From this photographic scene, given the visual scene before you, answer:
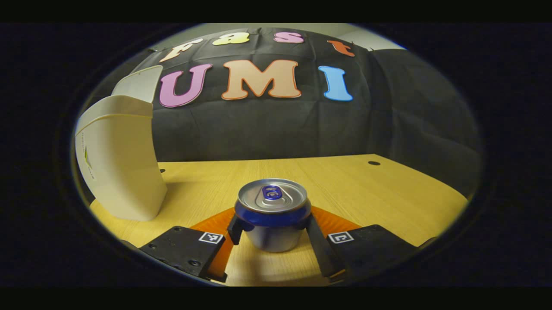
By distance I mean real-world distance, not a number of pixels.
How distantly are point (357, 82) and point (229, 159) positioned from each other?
2.712 ft

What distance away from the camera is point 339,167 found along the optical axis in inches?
17.25

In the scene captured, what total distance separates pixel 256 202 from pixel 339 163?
1.509 ft

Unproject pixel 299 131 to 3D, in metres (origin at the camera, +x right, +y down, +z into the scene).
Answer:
(0.109, -0.132, 0.600)

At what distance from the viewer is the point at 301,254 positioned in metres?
0.12

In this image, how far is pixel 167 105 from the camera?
17.81 inches

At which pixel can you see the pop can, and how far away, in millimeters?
(272, 213), 95 millimeters

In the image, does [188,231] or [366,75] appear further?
[366,75]

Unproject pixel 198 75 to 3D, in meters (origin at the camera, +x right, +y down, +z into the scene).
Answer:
(-0.357, -0.426, 0.441)

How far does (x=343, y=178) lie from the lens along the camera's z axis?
350mm

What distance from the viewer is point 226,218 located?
0.11 metres

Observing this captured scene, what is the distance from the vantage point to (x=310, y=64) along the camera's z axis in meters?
0.49

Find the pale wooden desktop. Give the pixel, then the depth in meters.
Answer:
(371,193), 0.259 meters

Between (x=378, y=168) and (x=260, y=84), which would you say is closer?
(x=378, y=168)

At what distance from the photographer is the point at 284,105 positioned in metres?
0.55

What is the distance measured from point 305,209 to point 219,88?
610 mm

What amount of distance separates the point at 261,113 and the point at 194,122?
1.038 feet

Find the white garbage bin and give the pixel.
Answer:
[118, 168]

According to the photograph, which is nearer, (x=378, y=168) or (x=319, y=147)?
(x=378, y=168)

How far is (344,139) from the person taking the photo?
0.63 m
